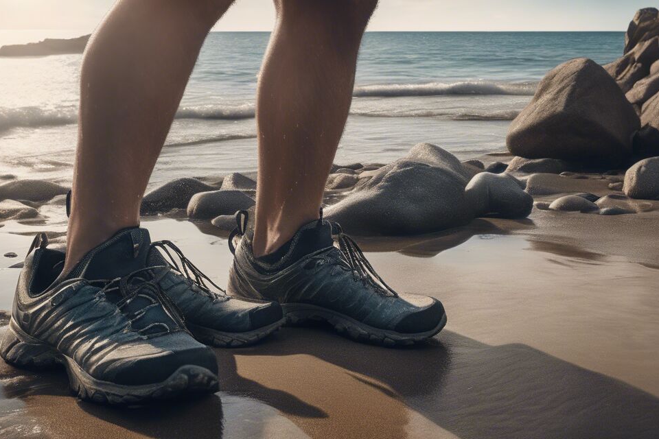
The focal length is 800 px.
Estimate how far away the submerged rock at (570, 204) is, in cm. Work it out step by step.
Endpoints: (548, 205), (598, 207)
Actual span ≈ 25.5 cm
Span in the image = sqrt((598 - 548)^2 + (207 - 205)^2) = 50 px
Depth = focal length * actual span / span in the image = 800 * 25.5 / 50 = 408.0 cm
